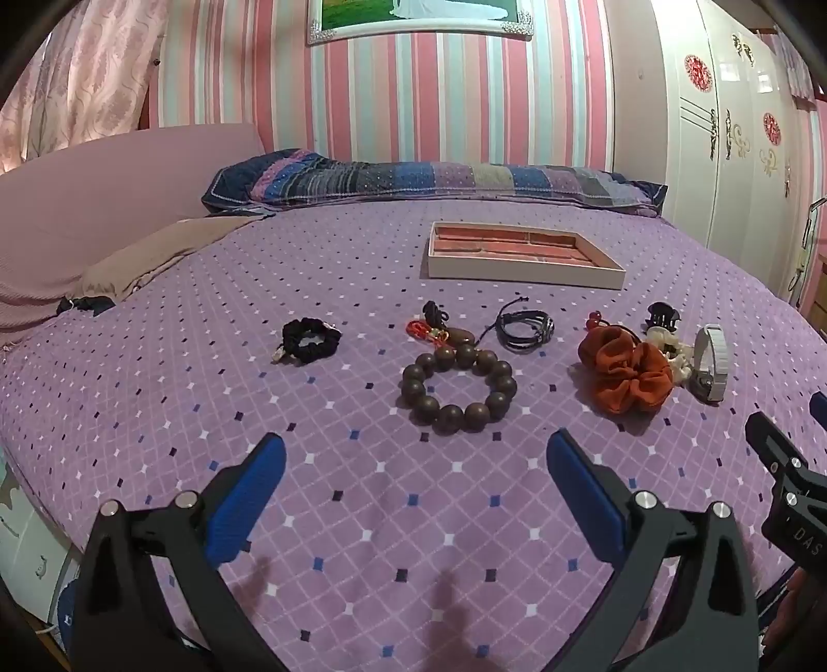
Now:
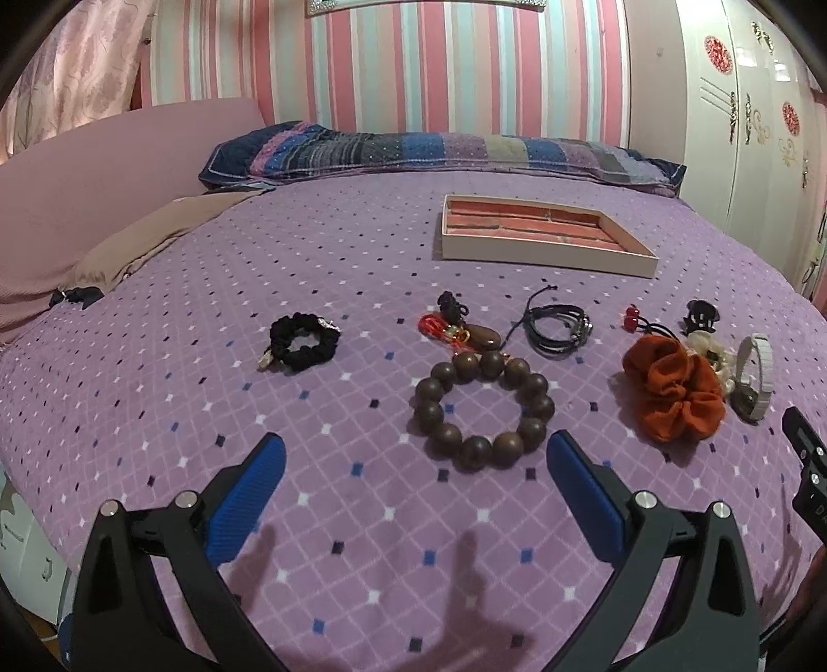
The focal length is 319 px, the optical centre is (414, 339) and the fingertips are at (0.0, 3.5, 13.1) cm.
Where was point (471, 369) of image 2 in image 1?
[449, 360]
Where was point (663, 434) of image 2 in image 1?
[615, 407]
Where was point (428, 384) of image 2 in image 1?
[413, 369]
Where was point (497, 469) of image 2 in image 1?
[469, 432]
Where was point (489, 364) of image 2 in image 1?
[463, 355]
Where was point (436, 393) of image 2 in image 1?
[419, 375]
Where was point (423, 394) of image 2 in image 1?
[408, 376]
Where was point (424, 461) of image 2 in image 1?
[409, 426]
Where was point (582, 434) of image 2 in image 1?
[541, 407]
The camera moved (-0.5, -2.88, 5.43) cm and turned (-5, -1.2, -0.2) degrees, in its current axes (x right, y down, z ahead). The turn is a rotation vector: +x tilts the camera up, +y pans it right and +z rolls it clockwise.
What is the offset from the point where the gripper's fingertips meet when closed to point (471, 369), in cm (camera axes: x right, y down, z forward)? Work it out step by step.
Match in image 1: (449, 360)
Lens distortion: small
Without the rotation = (449, 360) rotated by (5, 1.2, 0.2) degrees = (456, 332)
Shift in y = 332 - 369 = -37 px
Pixels from centre = 332 - 339 = -7 px
Depth = (focal length * move down - pixels from centre * move ahead) / shift = (319 * (-2.88) - (-7) * 5.43) / (-37) = (-918.72 - (-38.01)) / (-37) = -880.71 / (-37) = 23.8 cm
Right of the camera = (x - centre x) * depth / focal length = (471 - 414) * 23.8 / 319 = 4.3 cm
Down from the camera = (y - centre y) * depth / focal length = (369 - 339) * 23.8 / 319 = 2.2 cm
From the fingertips = (right, down, depth) - fingertips = (4.3, 2.2, 23.8) - (0.0, 3.5, 13.1) = (4.3, -1.3, 10.7) cm
Between the fingers? no
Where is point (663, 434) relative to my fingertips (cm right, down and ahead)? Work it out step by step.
Match in image 1: (615, 407)
Lens distortion: too large to triangulate
Depth by eye ≈ 16.2 cm
Right of the camera ≈ 17.2 cm
Down from the camera ≈ 6.6 cm
From the fingertips = (right, down, depth) - fingertips = (17.2, 6.6, 16.2) - (0.0, 3.5, 13.1) = (17.2, 3.1, 3.1) cm
Between the fingers? no
